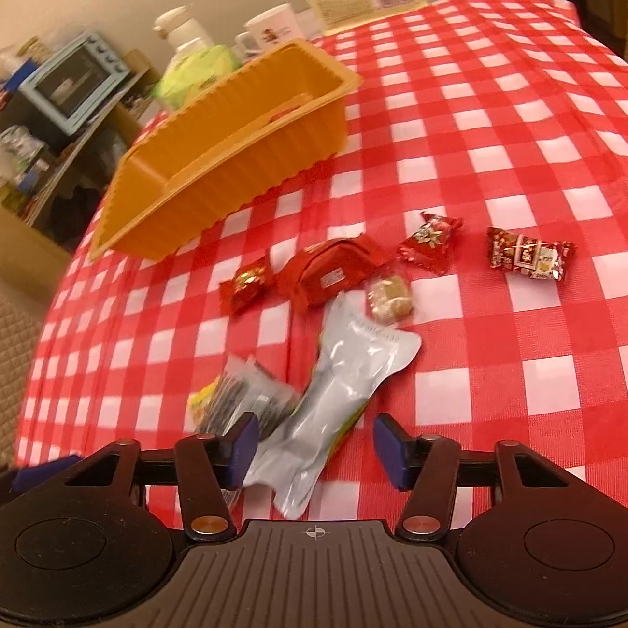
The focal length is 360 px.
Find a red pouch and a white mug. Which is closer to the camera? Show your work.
Red pouch: pixel (320, 271), depth ~ 20.4 cm
White mug: pixel (274, 27), depth ~ 41.6 cm
Compare the depths: 20.4 < 41.6
Answer: red pouch
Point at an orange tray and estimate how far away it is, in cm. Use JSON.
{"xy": [177, 204], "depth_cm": 26.9}
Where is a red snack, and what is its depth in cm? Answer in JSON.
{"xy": [427, 249], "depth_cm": 19.6}
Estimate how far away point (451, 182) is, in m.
0.221
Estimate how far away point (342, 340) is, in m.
0.183
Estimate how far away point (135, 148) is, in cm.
37.7
